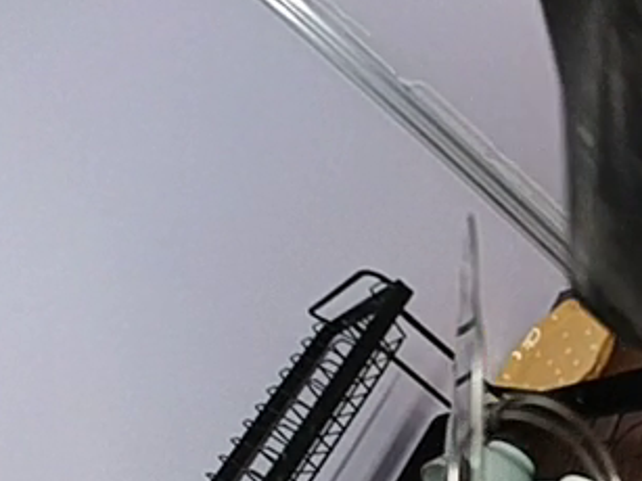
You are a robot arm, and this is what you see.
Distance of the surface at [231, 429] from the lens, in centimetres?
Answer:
72.4 centimetres.
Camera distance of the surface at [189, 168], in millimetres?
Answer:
805 millimetres.
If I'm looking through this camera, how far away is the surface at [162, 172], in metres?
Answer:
0.790 metres.
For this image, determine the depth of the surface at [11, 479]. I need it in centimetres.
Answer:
63.0 centimetres.
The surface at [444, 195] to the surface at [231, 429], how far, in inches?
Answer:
16.4 inches.
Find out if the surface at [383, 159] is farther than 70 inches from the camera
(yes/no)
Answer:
No.
